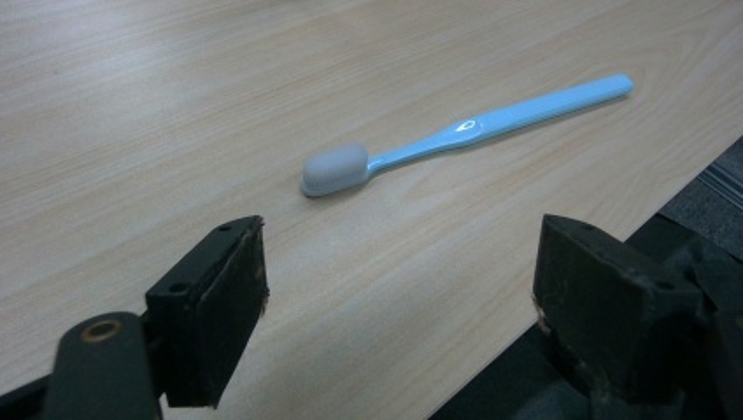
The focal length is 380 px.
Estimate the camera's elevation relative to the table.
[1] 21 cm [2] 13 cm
2
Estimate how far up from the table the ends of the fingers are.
3 cm
